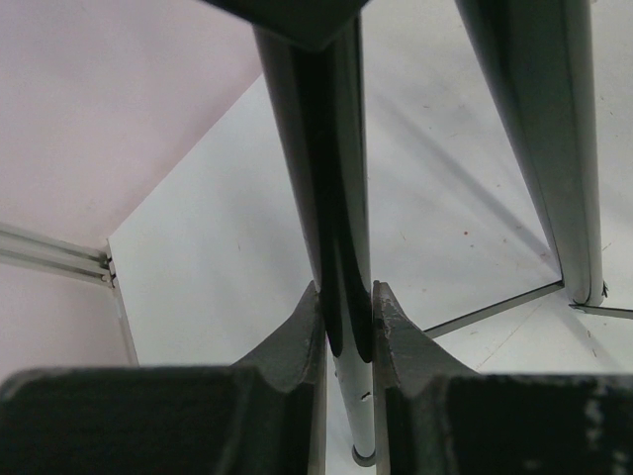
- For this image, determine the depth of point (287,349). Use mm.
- 88 millimetres
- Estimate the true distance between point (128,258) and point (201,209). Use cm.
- 12.5 centimetres
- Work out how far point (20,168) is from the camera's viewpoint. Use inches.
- 19.1 inches
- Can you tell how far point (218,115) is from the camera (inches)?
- 20.9 inches
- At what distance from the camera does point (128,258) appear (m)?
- 0.539 metres
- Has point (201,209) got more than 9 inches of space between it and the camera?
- yes
